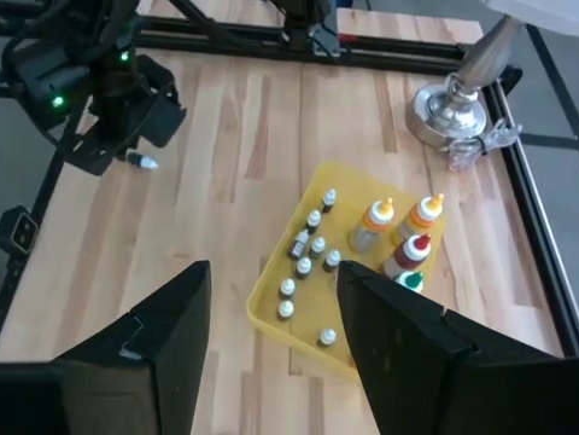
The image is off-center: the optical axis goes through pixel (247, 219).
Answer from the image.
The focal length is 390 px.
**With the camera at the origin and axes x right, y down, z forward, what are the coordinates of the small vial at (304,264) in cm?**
(7.8, 6.5, 51.2)

